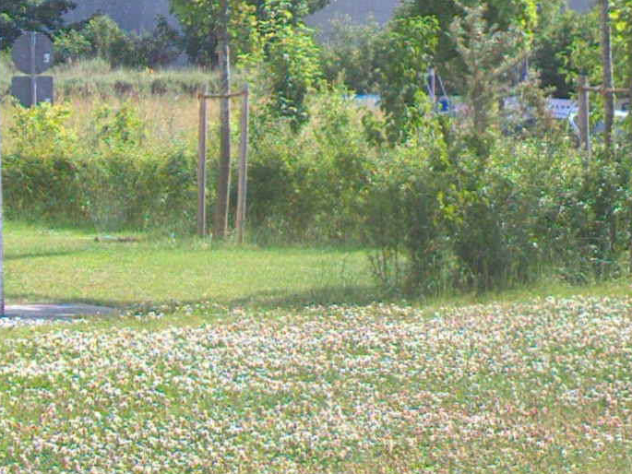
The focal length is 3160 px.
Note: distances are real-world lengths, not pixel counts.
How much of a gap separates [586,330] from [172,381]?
9.71 ft

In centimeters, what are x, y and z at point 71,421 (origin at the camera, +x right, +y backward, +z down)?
(-99, -1275, 74)

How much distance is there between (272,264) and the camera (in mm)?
24404

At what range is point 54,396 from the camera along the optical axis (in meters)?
13.8

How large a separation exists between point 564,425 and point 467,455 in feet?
3.27

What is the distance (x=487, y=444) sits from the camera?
1178 centimetres

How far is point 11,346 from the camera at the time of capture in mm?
16723

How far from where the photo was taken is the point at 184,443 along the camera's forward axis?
11940 millimetres

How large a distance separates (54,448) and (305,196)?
18.4 metres

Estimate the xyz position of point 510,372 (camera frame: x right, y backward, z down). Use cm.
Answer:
(87, -1438, 61)

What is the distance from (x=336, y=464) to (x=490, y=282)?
27.1ft

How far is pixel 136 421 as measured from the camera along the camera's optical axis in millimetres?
12625

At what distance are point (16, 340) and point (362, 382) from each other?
336 cm

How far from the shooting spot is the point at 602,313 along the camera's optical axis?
17651 millimetres

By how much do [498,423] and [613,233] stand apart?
26.6 ft

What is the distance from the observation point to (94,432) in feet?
40.7

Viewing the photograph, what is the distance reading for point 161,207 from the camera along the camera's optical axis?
3303 centimetres

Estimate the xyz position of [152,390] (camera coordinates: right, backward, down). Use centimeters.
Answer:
(-71, -1388, 67)
